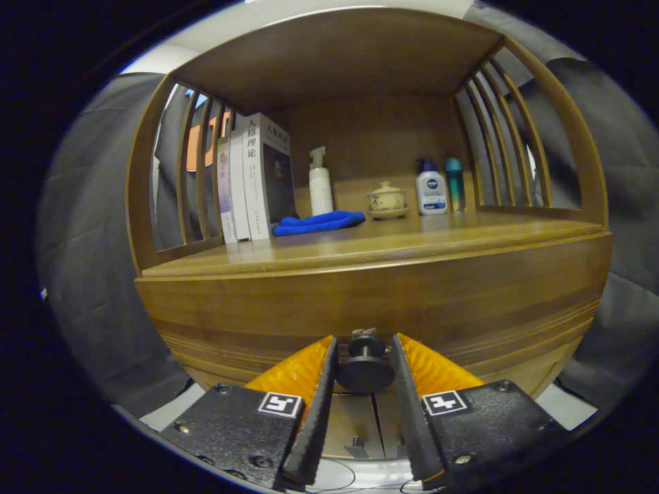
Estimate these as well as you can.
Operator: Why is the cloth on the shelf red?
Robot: It isn't red; it's blue.
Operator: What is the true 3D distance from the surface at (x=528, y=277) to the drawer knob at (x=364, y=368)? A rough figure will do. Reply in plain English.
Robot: The distance of the surface at (x=528, y=277) from the drawer knob at (x=364, y=368) is about 138 mm.
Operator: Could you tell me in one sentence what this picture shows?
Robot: A gripper with black and orange fingers faces a wooden cabinet whose open shelf holds books, a blue cloth, some bottles and a small lidded pot.
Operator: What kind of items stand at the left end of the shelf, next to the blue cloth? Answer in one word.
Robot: Books
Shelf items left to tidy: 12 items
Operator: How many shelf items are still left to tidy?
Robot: 12 items
